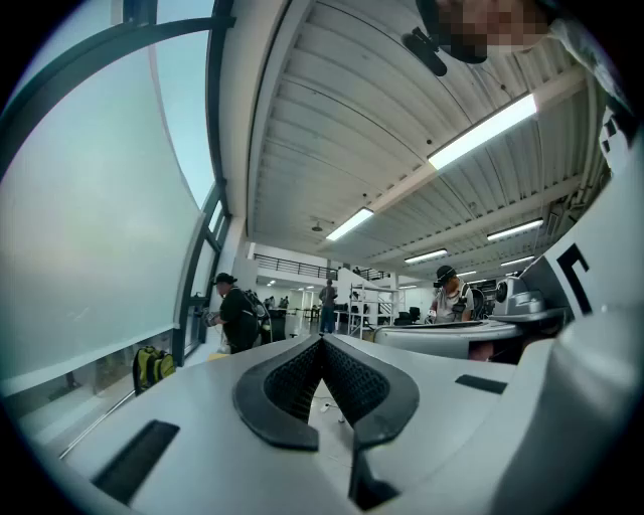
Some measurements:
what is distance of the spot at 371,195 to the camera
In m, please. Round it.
2.2 metres.
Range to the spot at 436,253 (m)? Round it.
3.1 metres.
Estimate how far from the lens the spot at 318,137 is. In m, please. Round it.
1.4 metres.
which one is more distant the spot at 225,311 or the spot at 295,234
The spot at 295,234.
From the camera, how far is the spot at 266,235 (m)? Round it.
3.8 metres.
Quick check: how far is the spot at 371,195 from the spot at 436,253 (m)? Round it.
2.3 metres.
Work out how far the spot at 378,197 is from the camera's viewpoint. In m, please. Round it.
2.2 metres.
